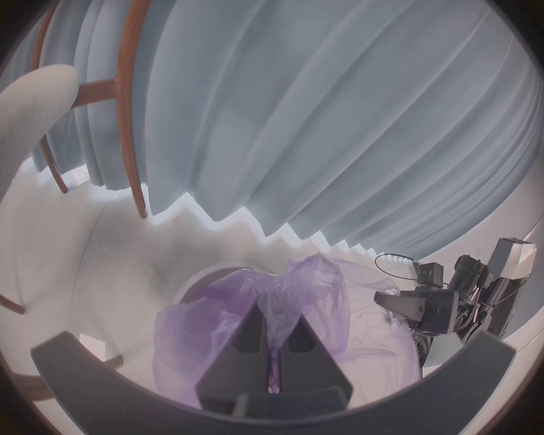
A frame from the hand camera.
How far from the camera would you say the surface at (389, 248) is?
The depth is 39.7 in.
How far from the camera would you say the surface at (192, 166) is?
The depth is 15.5 in.
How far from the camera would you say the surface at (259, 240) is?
The depth is 22.6 in.
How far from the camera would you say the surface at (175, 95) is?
The depth is 7.1 in.
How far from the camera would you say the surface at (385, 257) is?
The depth is 44.7 in.
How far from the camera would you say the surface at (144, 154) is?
The depth is 8.9 in.
